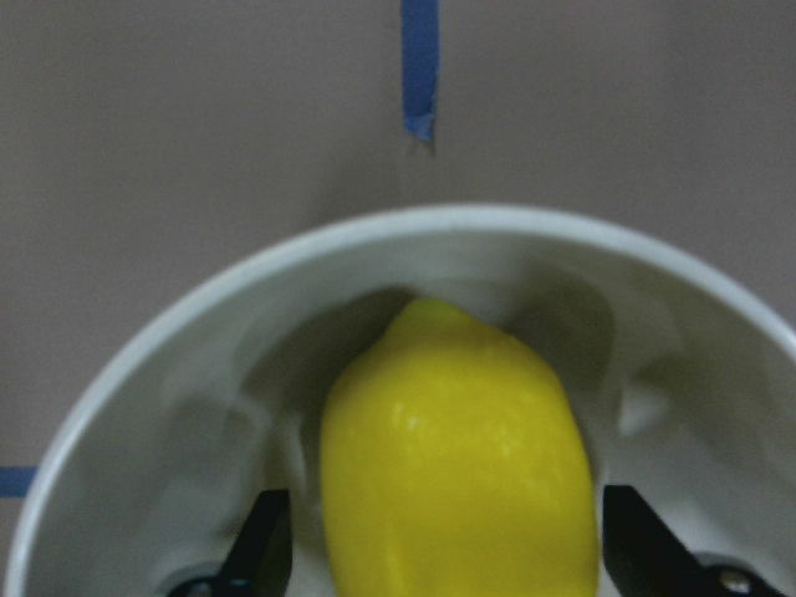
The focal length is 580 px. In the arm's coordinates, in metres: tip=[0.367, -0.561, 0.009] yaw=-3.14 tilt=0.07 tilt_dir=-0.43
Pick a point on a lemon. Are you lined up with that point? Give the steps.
Lemon: pixel (457, 479)
Going straight down, the gripper lands at: (442, 490)
Error right in the image ~ 0.003 m
Error up in the image ~ 0.028 m
Image right, in the arm's axes = (cos(yaw), sin(yaw)) = (cos(-3.14), sin(-3.14)) = (-1.000, -0.002)
Image up, in the arm's axes = (-sin(yaw), cos(yaw)) = (0.002, -1.000)
Move = error right * image right + error up * image up = 0.003 * (-1.000, -0.002) + 0.028 * (0.002, -1.000) = (-0.003, -0.028) m
New position = tip + move = (0.367, -0.561) + (-0.003, -0.028) = (0.364, -0.589) m
Distance to move = sqrt((-0.003)**2 + (-0.028)**2) = 0.028 m
Lined up (within 0.02 m)? 0.028 >= 0.02, so no
